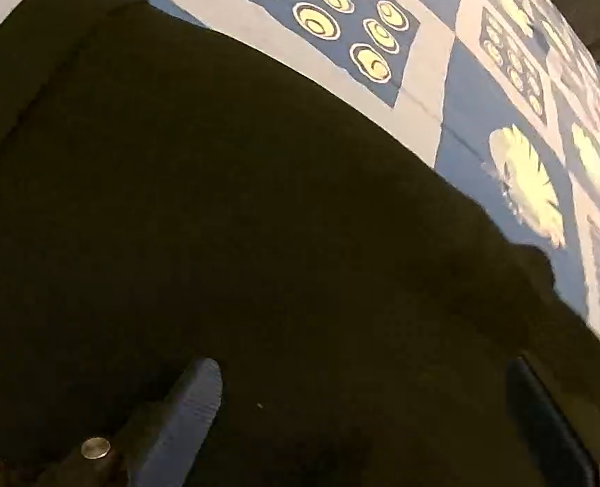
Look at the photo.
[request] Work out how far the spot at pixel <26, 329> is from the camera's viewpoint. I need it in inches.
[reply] 3.8 inches.
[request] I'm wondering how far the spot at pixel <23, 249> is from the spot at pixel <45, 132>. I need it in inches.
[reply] 1.5 inches.
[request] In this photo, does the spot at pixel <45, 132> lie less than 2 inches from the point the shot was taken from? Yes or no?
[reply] No.
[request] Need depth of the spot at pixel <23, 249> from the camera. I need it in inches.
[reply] 4.0 inches.
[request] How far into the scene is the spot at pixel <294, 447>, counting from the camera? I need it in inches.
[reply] 4.8 inches.
